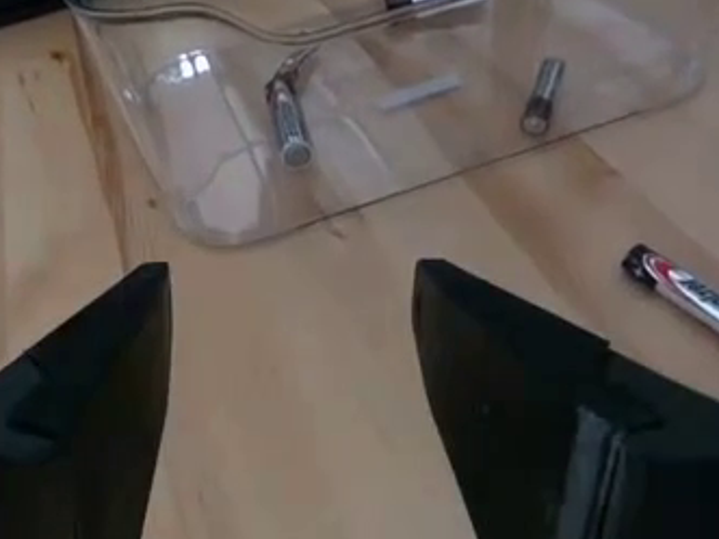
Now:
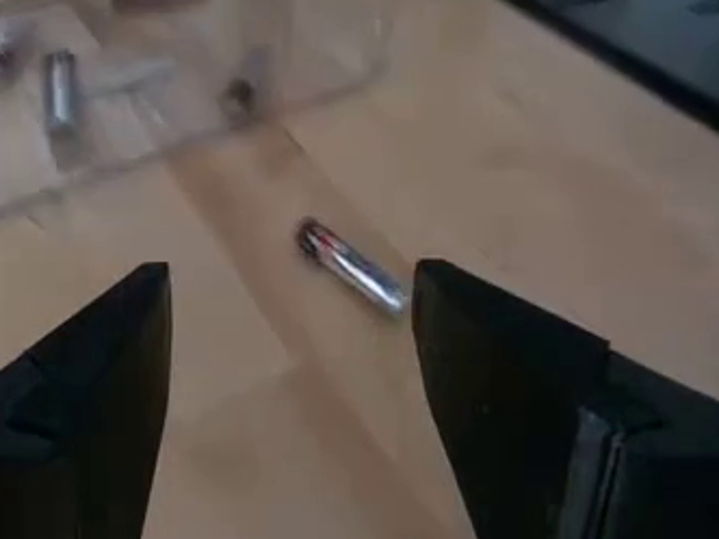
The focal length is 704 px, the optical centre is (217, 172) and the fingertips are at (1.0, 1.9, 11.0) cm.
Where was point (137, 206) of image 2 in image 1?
[441, 223]
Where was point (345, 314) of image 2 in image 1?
[693, 349]
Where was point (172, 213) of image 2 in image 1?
[480, 231]
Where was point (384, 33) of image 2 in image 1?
[703, 45]
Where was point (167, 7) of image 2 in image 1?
[445, 23]
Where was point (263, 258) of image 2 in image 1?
[584, 283]
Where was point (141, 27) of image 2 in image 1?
[419, 44]
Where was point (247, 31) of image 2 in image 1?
[537, 46]
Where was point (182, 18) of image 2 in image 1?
[463, 34]
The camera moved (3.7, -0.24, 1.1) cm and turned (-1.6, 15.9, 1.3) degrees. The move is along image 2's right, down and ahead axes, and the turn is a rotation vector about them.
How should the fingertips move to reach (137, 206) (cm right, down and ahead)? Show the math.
Match in image 1: (441, 223)
Lens distortion: small
Corrected for the turn = (441, 223) rotated by (1.6, -15.9, -1.3) degrees = (239, 199)
Shift in x = 239 - 137 = 102 px
Pixels from centre = 239 - 217 = 22 px
Depth = (focal length * move right - pixels from centre * move ahead) / shift = (704 * 3.7 - 22 * 1.1) / 102 = (2604.8 - 24.2) / 102 = 2580.6 / 102 = 25.3 cm
Right of the camera = (x - centre x) * depth / focal length = (137 - 217) * 25.3 / 704 = -2.9 cm
Down from the camera = (y - centre y) * depth / focal length = (206 - 172) * 25.3 / 704 = 1.2 cm
From the fingertips = (right, down, depth) - fingertips = (-2.9, 1.2, 25.3) - (1.0, 1.9, 11.0) = (-3.9, -0.7, 14.3) cm
Would the fingertips close on that exact spot? no
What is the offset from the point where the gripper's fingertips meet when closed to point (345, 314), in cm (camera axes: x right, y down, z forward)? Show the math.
Match in image 1: (693, 349)
Lens distortion: small
Corrected for the turn = (693, 349) rotated by (1.6, -15.9, -1.3) degrees = (449, 300)
Shift in x = 449 - 345 = 104 px
Pixels from centre = 449 - 217 = 232 px
Depth = (focal length * move right - pixels from centre * move ahead) / shift = (704 * 3.7 - 232 * 1.1) / 104 = (2604.8 - 255.2) / 104 = 2349.6 / 104 = 22.6 cm
Right of the camera = (x - centre x) * depth / focal length = (345 - 217) * 22.6 / 704 = 4.1 cm
Down from the camera = (y - centre y) * depth / focal length = (314 - 172) * 22.6 / 704 = 4.6 cm
From the fingertips = (right, down, depth) - fingertips = (4.1, 4.6, 22.6) - (1.0, 1.9, 11.0) = (3.1, 2.7, 11.6) cm
Would the fingertips close on that exact spot? no
